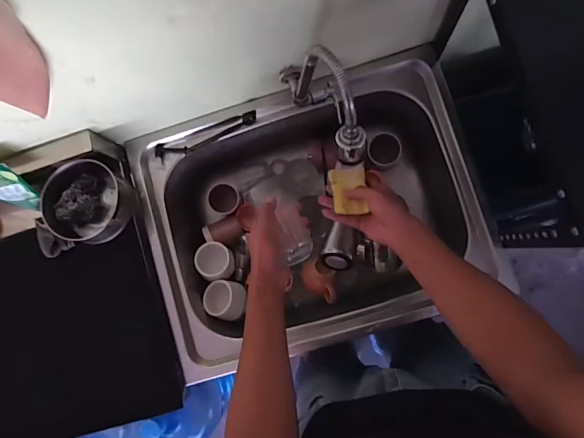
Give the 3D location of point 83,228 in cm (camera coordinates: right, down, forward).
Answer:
(-39.7, 1.8, 75.9)

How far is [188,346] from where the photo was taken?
74.3cm

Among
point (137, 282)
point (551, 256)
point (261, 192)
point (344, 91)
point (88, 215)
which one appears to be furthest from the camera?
point (551, 256)

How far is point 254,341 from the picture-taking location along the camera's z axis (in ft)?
1.704

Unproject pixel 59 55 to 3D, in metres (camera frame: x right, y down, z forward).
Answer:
(-0.281, -0.197, 0.482)

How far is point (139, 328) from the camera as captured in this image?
2.691 ft

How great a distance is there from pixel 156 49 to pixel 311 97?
10.25 inches

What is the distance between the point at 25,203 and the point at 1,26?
41.9 cm

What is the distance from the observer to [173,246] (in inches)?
30.65

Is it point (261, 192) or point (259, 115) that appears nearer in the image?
point (261, 192)

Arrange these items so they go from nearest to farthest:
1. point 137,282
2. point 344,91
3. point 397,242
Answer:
1. point 344,91
2. point 397,242
3. point 137,282

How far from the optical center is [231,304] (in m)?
0.794

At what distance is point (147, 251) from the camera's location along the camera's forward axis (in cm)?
75.2

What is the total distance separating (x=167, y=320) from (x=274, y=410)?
0.358 m

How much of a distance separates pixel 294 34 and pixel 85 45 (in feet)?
0.932

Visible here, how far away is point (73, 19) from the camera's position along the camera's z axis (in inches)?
17.29

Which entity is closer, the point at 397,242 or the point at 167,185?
the point at 397,242

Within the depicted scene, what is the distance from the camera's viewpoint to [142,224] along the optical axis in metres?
0.759

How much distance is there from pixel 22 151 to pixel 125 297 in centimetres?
33.7

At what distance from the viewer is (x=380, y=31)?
66.1 centimetres

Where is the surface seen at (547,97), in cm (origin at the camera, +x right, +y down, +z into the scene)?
(49.3, -23.4, 77.0)

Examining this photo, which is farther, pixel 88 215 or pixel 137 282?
pixel 137 282

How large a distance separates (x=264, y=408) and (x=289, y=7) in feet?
1.668
